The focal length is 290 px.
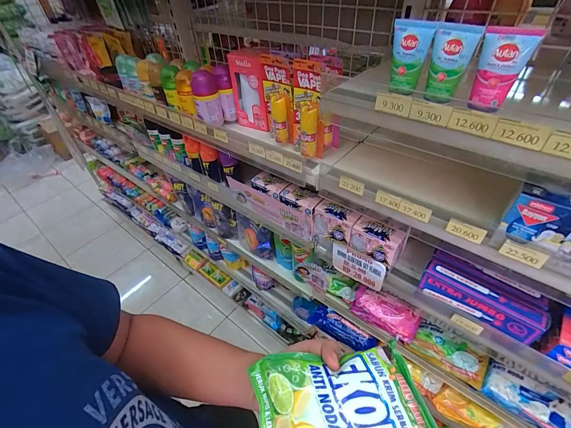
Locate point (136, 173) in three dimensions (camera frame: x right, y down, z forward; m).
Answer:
(-0.803, -0.216, 1.537)

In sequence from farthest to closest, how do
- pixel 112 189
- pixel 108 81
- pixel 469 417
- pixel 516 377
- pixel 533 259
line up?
1. pixel 112 189
2. pixel 108 81
3. pixel 469 417
4. pixel 516 377
5. pixel 533 259

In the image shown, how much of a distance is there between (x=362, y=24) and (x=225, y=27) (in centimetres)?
64.3

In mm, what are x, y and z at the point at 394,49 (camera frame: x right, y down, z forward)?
(146, -221, 383)

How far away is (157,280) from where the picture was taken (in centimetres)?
198.3

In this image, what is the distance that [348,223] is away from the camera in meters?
0.643

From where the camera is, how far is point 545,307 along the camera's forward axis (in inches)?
19.78

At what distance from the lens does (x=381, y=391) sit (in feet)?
0.854

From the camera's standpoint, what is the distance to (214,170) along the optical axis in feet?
3.105

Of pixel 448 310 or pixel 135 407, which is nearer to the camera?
pixel 135 407

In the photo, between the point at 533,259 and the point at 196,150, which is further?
the point at 196,150

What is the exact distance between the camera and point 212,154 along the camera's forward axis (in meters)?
0.927

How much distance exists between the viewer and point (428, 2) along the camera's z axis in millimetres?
645

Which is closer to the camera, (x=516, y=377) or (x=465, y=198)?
(x=516, y=377)

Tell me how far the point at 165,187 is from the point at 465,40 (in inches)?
52.28

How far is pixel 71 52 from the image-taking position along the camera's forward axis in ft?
4.714

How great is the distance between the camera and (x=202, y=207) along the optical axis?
114.5cm

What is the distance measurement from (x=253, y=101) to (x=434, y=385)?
92.2 centimetres

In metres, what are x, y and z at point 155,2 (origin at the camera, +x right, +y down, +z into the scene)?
(-0.620, -1.007, 1.361)

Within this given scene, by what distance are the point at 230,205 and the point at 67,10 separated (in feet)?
6.269

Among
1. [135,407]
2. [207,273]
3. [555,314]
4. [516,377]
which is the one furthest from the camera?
[207,273]

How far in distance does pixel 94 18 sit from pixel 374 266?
1994 millimetres

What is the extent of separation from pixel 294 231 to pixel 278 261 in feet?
0.889
